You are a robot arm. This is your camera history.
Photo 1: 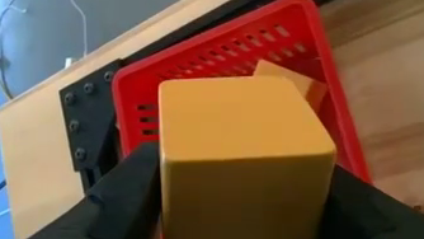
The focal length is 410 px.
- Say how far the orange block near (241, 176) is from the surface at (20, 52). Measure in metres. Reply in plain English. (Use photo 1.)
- Measured in 3D, the distance from the orange block near (241, 176) to the surface at (20, 52) is 1.730 m.
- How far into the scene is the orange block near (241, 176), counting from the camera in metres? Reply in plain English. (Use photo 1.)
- The camera depth at the orange block near (241, 176) is 0.074 m.
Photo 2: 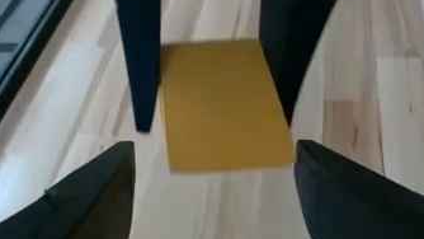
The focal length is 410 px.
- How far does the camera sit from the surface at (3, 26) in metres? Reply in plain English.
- The surface at (3, 26) appears at a camera distance of 2.086 m.
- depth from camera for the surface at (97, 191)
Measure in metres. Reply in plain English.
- The depth of the surface at (97, 191) is 0.075 m.
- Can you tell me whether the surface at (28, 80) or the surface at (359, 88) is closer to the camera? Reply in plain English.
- Between the surface at (28, 80) and the surface at (359, 88), the lens is nearest to the surface at (359, 88).
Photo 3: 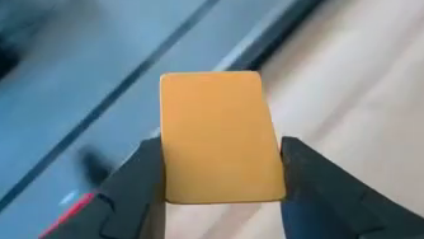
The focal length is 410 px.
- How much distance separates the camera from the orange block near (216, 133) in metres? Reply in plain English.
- Seen from the camera, the orange block near (216, 133) lies at a depth of 0.105 m.
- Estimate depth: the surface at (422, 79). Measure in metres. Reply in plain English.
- From the viewpoint of this photo, the surface at (422, 79) is 0.319 m away.
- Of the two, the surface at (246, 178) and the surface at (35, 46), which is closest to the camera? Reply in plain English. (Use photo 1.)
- Of the surface at (35, 46) and the surface at (246, 178), the one nearer the lens is the surface at (246, 178).
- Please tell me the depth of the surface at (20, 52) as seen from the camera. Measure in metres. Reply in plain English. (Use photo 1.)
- The range from the camera to the surface at (20, 52) is 1.593 m.
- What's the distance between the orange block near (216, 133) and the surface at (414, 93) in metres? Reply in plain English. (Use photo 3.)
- The real-world distance between the orange block near (216, 133) and the surface at (414, 93) is approximately 0.259 m.
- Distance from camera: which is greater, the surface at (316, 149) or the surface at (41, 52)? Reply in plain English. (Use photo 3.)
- Seen from the camera, of the surface at (316, 149) and the surface at (41, 52) the further one is the surface at (41, 52).
